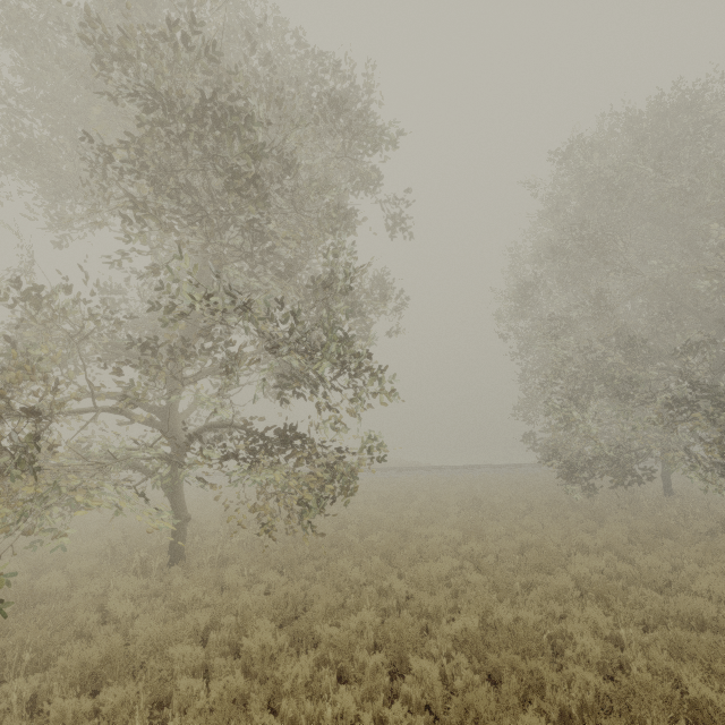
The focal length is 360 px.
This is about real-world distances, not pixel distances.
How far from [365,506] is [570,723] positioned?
12556 mm

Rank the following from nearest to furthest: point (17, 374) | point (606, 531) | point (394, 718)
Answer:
point (394, 718) < point (17, 374) < point (606, 531)

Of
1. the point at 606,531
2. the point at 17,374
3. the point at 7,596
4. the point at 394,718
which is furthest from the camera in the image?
the point at 606,531

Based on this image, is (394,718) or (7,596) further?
(7,596)

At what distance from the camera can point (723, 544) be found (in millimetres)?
10320

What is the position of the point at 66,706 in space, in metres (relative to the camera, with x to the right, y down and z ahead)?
(-3.64, 4.22, 4.45)

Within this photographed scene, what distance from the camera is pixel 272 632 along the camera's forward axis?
620 cm

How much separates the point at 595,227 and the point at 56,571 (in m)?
20.3

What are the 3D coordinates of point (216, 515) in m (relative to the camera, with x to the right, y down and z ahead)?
(-6.23, 6.57, 15.52)

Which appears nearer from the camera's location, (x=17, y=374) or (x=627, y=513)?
(x=17, y=374)

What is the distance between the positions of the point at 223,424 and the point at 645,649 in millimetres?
9300

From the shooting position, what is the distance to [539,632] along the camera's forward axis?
20.4 ft

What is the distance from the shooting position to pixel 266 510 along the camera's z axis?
7.68 m

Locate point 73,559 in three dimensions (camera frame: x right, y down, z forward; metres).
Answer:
(-8.02, 5.44, 10.04)

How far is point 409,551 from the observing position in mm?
9992

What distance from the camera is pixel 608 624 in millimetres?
6527

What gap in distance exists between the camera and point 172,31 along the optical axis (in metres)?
5.54

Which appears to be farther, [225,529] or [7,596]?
[225,529]

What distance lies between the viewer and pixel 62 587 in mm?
8008

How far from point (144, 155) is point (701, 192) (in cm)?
1504

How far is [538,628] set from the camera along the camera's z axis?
20.5 ft

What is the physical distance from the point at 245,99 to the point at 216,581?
33.4ft
